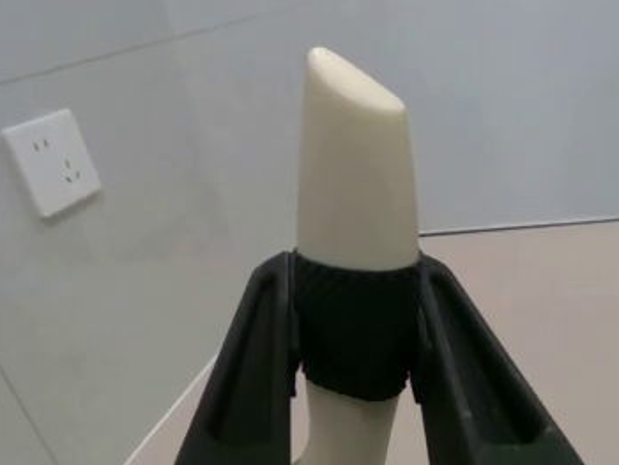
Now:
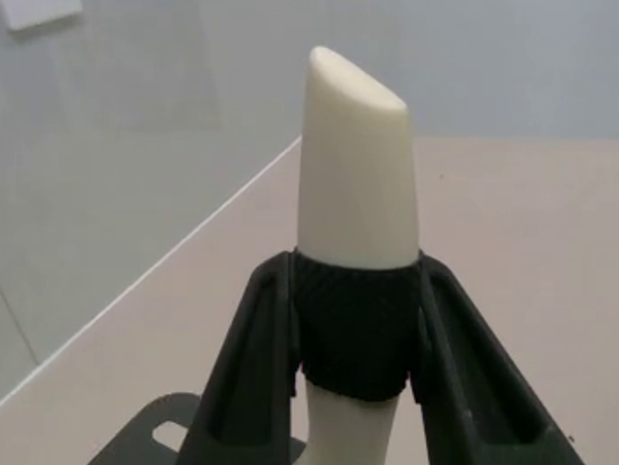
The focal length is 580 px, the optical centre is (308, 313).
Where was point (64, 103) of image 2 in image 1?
[90, 268]
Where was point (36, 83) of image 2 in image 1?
[65, 257]
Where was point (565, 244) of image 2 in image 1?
[559, 333]
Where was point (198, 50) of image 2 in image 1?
[203, 195]
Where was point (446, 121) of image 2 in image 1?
[441, 202]
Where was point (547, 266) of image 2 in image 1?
[545, 357]
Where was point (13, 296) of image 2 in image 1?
[55, 447]
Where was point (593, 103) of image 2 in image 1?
[578, 169]
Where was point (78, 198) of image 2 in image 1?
[107, 348]
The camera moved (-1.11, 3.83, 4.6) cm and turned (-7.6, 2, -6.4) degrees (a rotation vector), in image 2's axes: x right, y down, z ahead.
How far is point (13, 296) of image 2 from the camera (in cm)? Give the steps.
Same point in image 1: (55, 447)
Lens distortion: small
Corrected for the turn = (55, 447) rotated by (7.6, -2, 6.4) degrees = (26, 340)
Disparity in y = 340 − 296 = 44 px
Pixels from centre = 340 − 313 = 27 px
Depth = (focal length × move down − pixels from centre × move ahead) / disparity = (580 × 3.83 − 27 × 4.6) / 44 = (2221.4 − 124.2) / 44 = 2097.2 / 44 = 47.7 cm
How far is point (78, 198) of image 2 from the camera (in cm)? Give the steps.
Same point in image 1: (107, 348)
Lens distortion: small
Corrected for the turn = (107, 348) rotated by (7.6, -2, 6.4) degrees = (85, 247)
Disparity in y = 247 − 198 = 49 px
Pixels from centre = 247 − 313 = -66 px
Depth = (focal length × move down − pixels from centre × move ahead) / disparity = (580 × 3.83 − (-66) × 4.6) / 49 = (2221.4 − (-303.6)) / 49 = 2525 / 49 = 51.5 cm
